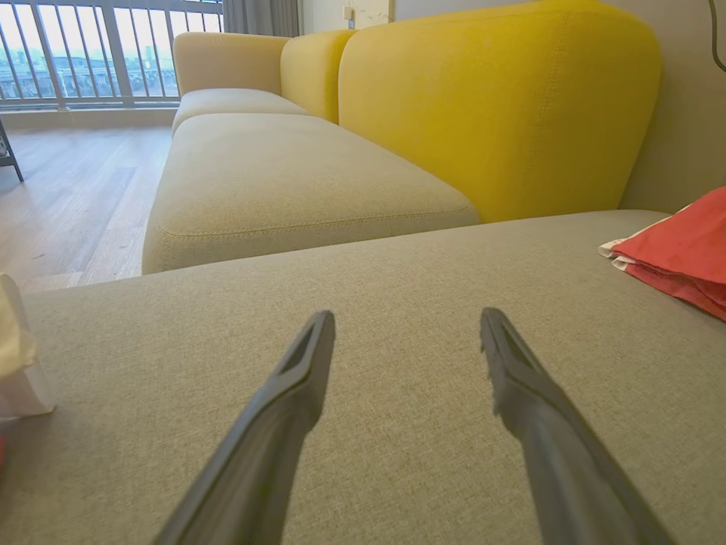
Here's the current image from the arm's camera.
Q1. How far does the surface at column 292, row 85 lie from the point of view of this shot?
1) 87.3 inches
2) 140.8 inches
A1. 1

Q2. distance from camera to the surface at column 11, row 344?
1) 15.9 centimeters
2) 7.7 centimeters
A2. 1

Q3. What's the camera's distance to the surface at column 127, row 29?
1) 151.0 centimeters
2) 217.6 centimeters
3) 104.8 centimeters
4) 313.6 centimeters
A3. 4

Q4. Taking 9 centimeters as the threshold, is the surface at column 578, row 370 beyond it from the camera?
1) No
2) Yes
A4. 2

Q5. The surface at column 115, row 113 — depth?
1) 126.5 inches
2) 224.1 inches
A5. 1

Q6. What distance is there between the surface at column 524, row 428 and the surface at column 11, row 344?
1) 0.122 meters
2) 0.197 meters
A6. 2

